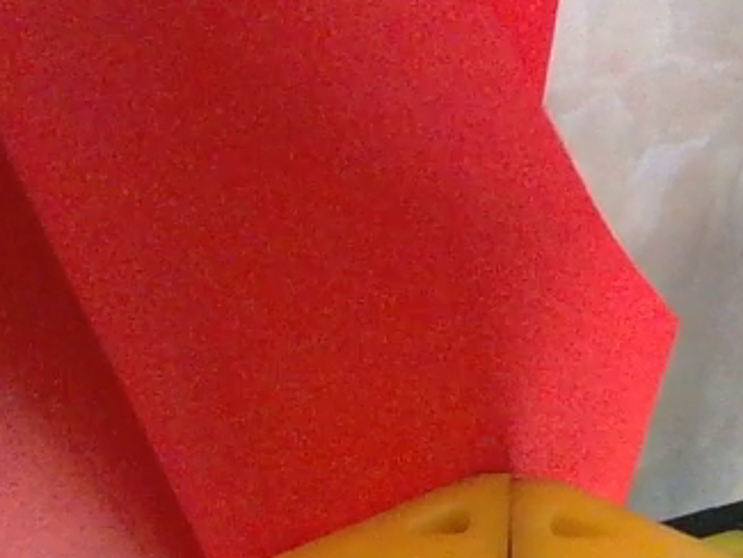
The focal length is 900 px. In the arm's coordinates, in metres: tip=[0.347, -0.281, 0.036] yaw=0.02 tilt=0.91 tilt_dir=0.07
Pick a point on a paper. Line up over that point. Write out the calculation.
Paper: at (200, 97)
Going straight down, the gripper lands at: (377, 445)
Offset right in the picture ≈ -0.019 m
Offset up in the picture ≈ 0.048 m
Picture right, in the arm's axes = (cos(yaw), sin(yaw)) = (cos(0.02), sin(0.02)) = (1.000, 0.020)
Picture up, in the arm's axes = (-sin(yaw), cos(yaw)) = (-0.020, 1.000)
Move = offset right × picture right + offset up × picture up = -0.019 × (1.000, 0.020) + 0.048 × (-0.020, 1.000) = (-0.020, 0.048) m
New position = tip + move = (0.347, -0.281) + (-0.020, 0.048) = (0.327, -0.233) m
Length of the move = √((-0.020)² + 0.048²) = 0.052 m
Lined up to begin with (within 0.02 m)? 0.052 ≥ 0.02, so no
